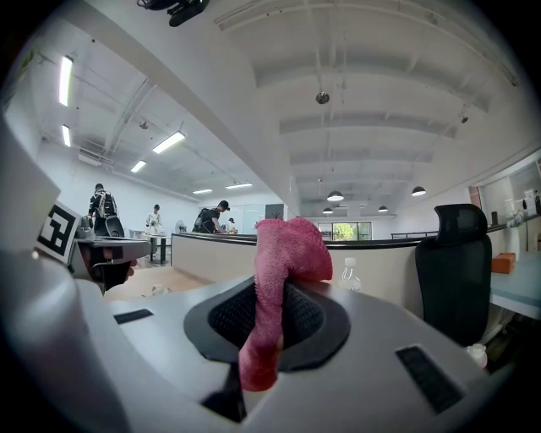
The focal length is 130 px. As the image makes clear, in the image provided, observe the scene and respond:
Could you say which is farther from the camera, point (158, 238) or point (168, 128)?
point (158, 238)

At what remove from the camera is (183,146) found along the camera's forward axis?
311.4 centimetres

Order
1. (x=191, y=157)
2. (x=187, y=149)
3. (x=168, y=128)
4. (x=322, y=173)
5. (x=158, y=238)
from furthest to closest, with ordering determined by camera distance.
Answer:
(x=322, y=173) > (x=191, y=157) > (x=187, y=149) > (x=158, y=238) > (x=168, y=128)

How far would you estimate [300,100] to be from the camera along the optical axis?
79.88 inches

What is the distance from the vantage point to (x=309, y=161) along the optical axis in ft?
12.756

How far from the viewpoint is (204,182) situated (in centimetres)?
535.3

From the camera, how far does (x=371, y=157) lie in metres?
3.226

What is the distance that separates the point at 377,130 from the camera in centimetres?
229.3

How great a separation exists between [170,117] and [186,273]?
3.440m

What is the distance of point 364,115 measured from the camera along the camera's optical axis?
208.3 cm

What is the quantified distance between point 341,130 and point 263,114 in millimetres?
1915

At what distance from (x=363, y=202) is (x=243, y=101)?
6.126 metres

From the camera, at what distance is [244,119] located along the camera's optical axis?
5.021ft

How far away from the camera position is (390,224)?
184.13 inches

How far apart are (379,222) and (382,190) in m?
1.471

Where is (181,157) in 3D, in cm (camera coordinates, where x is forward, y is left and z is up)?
(358.0, 301.3, 184.8)

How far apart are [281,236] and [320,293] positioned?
49 mm

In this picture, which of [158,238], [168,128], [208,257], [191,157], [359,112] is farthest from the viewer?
[191,157]

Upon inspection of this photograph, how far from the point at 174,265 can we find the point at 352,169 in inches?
200.25

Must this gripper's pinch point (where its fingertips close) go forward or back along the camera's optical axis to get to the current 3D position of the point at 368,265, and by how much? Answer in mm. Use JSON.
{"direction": "forward", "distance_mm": 309}

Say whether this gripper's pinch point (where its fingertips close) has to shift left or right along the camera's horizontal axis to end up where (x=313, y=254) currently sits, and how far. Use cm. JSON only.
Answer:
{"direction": "right", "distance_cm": 4.1}

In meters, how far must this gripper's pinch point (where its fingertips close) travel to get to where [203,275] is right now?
0.753

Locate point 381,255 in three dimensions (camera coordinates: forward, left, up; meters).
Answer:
(0.402, -0.437, -0.170)

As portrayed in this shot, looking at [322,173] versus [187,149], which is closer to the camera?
[187,149]

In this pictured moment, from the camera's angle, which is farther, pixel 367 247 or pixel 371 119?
pixel 371 119

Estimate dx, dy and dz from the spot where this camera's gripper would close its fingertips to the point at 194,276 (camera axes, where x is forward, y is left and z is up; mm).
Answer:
(559, 459, -337)

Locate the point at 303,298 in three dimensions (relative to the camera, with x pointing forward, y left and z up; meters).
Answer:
(0.069, -0.019, -0.052)
